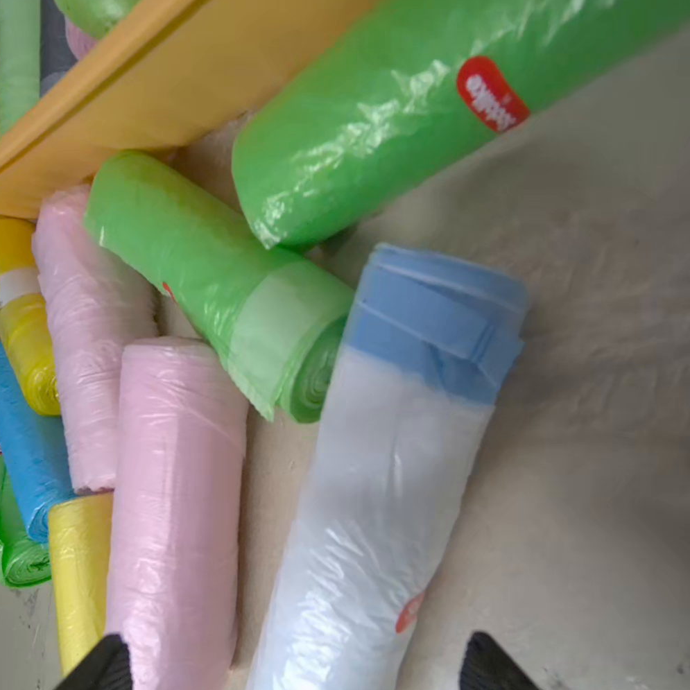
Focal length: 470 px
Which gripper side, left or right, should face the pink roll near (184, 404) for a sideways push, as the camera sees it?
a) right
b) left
b) left
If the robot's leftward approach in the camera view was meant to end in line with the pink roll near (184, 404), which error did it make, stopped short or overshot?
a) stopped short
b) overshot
a) stopped short
